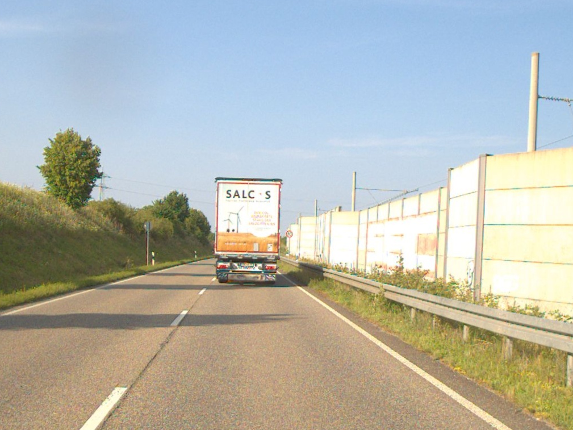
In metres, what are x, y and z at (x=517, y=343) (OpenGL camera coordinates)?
(3.18, -1.70, -12.75)

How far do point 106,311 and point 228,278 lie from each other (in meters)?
14.7

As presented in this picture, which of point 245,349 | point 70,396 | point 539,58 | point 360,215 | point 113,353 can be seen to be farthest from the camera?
point 360,215

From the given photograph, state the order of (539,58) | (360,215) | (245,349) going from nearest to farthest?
(245,349), (539,58), (360,215)

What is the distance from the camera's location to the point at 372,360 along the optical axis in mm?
12713

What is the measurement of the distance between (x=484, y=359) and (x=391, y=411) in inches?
147

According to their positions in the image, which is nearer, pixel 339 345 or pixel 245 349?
pixel 245 349

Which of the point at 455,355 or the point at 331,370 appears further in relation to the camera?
the point at 455,355

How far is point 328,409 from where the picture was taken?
863cm

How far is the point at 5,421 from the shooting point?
753 centimetres

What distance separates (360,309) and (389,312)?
2.41 metres

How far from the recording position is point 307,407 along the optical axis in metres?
8.78

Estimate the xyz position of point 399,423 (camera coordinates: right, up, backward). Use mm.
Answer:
(998, -1754, -8083)

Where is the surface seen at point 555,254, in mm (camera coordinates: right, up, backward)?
(7386, -1037, -25401)

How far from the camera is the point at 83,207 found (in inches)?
2827

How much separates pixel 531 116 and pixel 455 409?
23.1m

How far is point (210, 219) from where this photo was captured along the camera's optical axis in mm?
34818

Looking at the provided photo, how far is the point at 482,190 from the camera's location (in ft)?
93.1

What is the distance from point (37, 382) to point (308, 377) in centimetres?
312

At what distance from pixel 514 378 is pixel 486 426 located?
8.75 ft

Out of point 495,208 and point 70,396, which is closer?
point 70,396

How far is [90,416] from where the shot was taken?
25.8ft

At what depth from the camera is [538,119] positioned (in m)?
30.5
